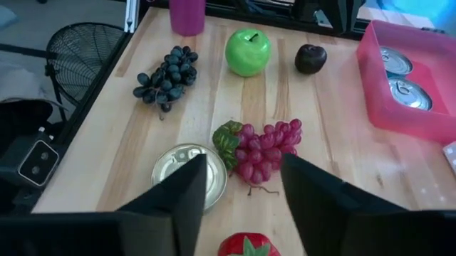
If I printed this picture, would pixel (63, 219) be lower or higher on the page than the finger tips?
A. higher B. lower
B
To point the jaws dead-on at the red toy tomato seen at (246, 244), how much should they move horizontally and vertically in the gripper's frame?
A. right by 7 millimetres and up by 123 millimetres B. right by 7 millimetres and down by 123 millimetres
B
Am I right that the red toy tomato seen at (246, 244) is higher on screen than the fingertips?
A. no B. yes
A
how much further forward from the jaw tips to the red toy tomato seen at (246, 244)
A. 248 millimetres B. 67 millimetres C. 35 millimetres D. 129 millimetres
B
